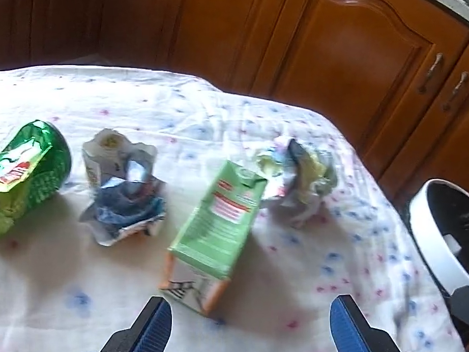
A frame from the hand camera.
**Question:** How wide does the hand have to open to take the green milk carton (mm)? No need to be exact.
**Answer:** 32 mm

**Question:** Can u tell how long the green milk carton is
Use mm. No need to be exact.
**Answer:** 90 mm

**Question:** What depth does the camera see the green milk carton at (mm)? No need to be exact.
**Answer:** 152 mm

